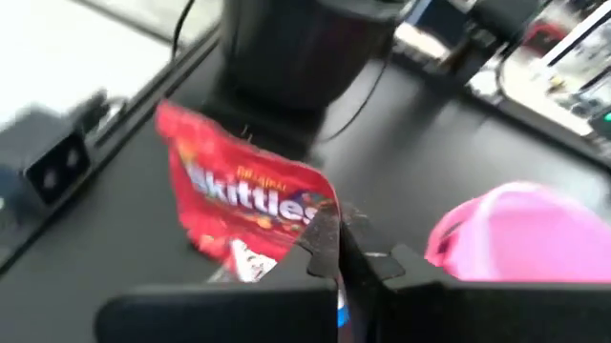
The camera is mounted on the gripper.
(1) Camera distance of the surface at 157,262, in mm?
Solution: 201 mm
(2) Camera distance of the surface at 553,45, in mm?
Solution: 4033 mm
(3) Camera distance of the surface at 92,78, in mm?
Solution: 1275 mm
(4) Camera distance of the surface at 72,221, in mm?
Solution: 196 mm
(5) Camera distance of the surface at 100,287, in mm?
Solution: 181 mm
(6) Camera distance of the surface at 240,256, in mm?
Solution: 198 mm
